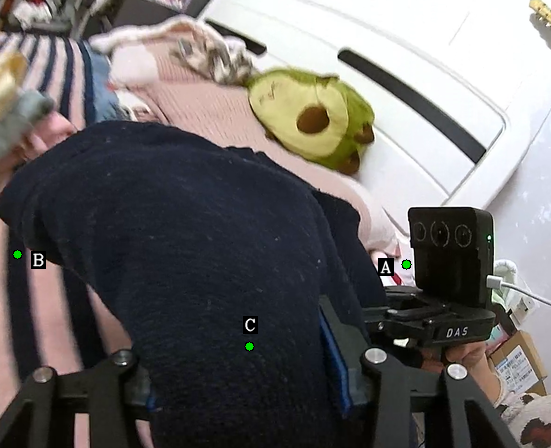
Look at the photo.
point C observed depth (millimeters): 80
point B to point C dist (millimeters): 300
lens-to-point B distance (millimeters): 214
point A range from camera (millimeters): 678
